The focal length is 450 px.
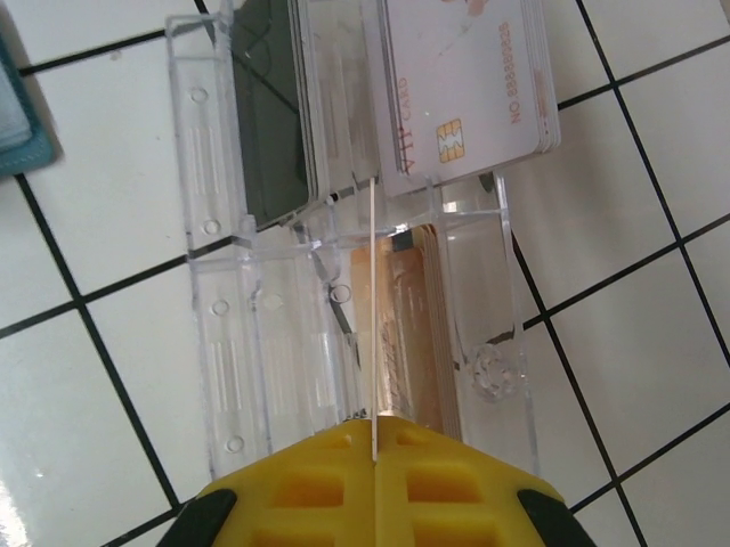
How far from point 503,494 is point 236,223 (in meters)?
0.173

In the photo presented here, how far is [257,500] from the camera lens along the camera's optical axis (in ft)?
0.201

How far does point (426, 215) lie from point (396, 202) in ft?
0.054

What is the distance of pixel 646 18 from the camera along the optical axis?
26.4cm

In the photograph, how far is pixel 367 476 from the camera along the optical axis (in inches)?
2.63

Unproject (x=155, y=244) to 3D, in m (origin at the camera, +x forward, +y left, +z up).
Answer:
(0.199, 0.093, 0.015)

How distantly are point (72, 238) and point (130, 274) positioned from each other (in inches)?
1.10

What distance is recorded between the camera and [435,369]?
0.119 meters

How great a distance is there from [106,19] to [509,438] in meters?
0.275

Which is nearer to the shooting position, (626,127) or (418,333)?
(418,333)

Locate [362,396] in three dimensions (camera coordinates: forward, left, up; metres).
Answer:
(0.212, 0.001, -0.055)

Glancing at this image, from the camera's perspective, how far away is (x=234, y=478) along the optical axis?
0.067m

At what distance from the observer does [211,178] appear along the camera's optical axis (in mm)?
205

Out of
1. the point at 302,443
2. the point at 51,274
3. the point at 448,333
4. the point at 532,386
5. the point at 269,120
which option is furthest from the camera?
the point at 532,386

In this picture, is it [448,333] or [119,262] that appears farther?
[119,262]

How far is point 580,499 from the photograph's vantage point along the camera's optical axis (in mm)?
237

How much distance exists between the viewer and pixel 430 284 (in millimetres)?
120
